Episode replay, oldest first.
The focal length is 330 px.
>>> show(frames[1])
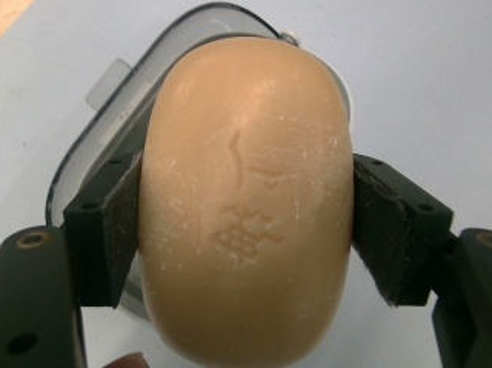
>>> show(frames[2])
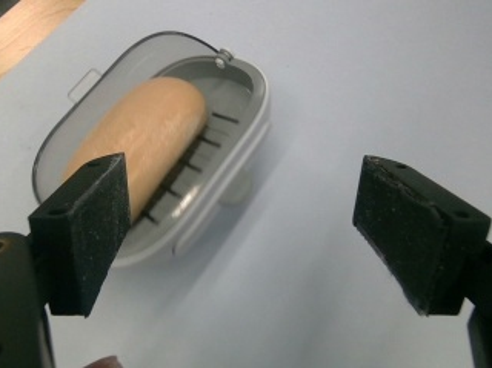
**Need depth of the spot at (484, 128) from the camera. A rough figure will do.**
235 mm

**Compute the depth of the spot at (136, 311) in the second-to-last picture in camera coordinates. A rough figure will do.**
163 mm

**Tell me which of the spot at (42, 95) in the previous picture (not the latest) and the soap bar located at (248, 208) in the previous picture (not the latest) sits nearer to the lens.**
the soap bar located at (248, 208) in the previous picture (not the latest)

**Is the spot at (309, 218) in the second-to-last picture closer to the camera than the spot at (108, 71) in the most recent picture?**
yes

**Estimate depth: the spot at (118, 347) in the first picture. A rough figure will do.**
163 mm

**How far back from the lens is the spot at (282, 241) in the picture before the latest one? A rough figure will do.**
82 mm

